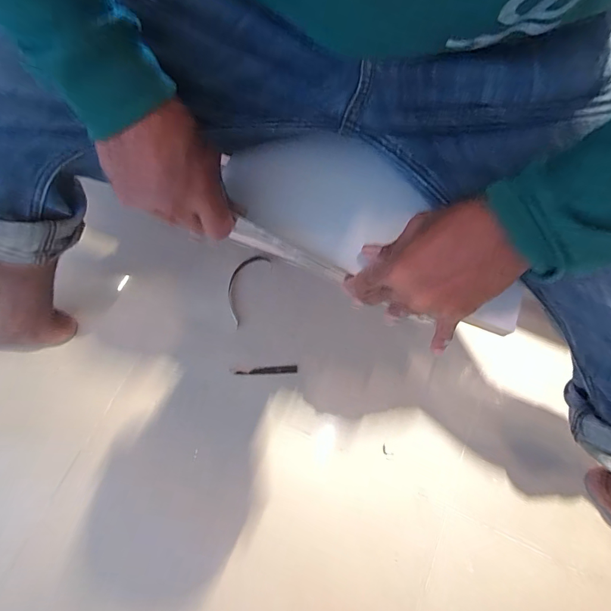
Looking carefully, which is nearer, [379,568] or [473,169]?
[473,169]

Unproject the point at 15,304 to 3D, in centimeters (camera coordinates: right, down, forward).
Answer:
(-46.1, -0.2, 58.3)

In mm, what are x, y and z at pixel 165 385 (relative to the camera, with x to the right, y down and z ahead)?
(-253, 144, 667)

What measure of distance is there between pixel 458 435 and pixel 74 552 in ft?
2.111

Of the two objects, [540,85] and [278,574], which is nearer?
[540,85]

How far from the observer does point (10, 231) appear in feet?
1.382

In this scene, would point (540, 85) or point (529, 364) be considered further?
point (529, 364)

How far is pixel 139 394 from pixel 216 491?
0.716 feet

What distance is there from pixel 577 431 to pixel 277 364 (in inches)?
17.58

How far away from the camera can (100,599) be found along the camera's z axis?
538 millimetres

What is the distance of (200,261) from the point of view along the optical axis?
73.5 centimetres

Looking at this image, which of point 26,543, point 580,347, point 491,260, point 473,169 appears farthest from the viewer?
point 26,543

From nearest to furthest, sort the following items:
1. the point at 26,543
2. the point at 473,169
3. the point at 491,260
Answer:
the point at 491,260 → the point at 473,169 → the point at 26,543

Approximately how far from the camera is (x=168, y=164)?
285mm

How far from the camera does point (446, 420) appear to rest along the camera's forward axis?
65.7 cm

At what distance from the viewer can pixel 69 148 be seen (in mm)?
345

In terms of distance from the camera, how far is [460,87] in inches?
10.97

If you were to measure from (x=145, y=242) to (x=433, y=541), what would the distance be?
74.4cm

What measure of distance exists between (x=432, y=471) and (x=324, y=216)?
48.1 cm

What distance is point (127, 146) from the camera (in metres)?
0.278

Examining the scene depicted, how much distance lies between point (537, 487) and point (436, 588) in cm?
22.9

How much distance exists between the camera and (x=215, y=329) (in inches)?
27.49

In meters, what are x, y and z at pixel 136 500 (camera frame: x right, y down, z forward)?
(-0.275, 0.317, 0.598)
